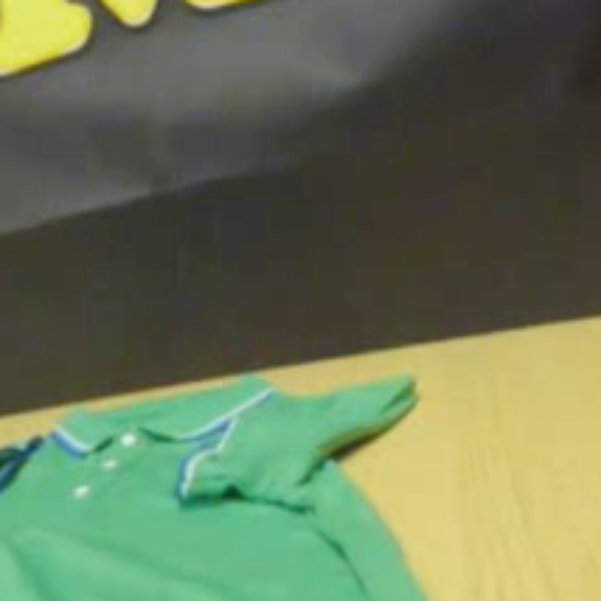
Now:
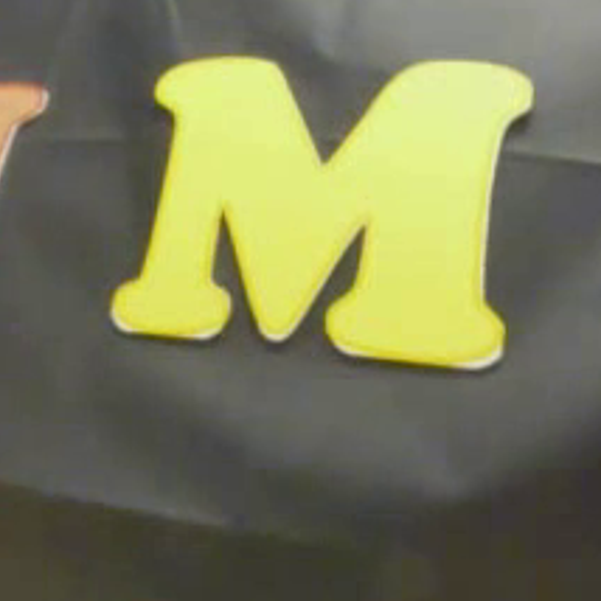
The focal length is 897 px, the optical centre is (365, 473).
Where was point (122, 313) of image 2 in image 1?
out of view
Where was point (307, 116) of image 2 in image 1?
out of view
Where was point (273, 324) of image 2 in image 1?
[133, 11]
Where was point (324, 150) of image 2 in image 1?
out of view
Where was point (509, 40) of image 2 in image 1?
out of view
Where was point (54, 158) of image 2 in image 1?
out of view
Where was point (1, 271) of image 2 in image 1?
out of view
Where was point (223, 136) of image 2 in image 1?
out of view
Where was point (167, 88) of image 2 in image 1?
out of view
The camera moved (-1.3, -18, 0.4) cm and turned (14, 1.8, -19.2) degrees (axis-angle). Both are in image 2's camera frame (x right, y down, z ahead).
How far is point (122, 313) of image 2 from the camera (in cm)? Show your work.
In image 1: out of view, so can't triangulate
Depth by eye ~ 77.1 cm
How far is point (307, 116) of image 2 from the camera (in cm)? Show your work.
In image 1: out of view, so can't triangulate
Depth by eye ~ 75.6 cm
